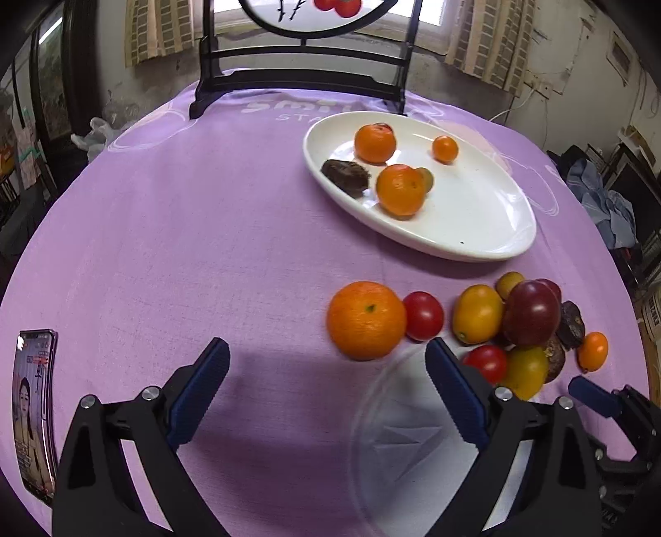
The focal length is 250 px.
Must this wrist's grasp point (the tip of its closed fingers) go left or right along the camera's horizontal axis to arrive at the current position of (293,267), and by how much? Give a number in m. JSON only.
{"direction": "left", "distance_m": 0.022}

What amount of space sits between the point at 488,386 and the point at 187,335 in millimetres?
159

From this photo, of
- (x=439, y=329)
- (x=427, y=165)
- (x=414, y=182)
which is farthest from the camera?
(x=427, y=165)

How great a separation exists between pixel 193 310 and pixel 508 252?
8.89 inches

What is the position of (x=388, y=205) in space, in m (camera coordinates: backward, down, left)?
(-0.190, -0.052, -0.049)

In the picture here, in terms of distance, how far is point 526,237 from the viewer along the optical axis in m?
0.18

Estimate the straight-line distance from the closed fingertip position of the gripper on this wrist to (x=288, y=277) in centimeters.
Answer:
5.5

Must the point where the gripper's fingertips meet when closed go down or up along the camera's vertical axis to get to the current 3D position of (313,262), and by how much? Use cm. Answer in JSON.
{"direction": "up", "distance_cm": 4.1}

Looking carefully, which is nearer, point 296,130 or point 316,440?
point 316,440

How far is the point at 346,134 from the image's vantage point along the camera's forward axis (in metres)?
0.27

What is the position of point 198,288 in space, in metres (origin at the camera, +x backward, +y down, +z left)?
(-0.156, 0.011, 0.087)

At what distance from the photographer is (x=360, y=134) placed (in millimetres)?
231

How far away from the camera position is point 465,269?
0.19 meters

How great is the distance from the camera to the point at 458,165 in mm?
283

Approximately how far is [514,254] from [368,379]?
0.470ft

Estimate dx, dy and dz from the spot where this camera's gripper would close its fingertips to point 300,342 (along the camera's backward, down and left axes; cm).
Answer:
(-1.5, 0.6, 1.5)

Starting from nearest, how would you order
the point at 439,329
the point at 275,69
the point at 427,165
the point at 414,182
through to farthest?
1. the point at 439,329
2. the point at 414,182
3. the point at 427,165
4. the point at 275,69

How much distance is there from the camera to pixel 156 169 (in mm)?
225

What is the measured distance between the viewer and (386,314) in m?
0.13

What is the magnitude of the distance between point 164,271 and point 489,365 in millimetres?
225

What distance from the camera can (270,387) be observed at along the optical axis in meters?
0.13

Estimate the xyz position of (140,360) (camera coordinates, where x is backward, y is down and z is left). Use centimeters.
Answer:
(-12.2, 5.6, 11.8)

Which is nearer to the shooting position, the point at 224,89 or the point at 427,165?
the point at 427,165

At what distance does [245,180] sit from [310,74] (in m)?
0.28

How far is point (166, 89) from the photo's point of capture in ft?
2.50

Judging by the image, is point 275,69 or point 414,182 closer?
point 414,182

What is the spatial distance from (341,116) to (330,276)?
21.3 centimetres
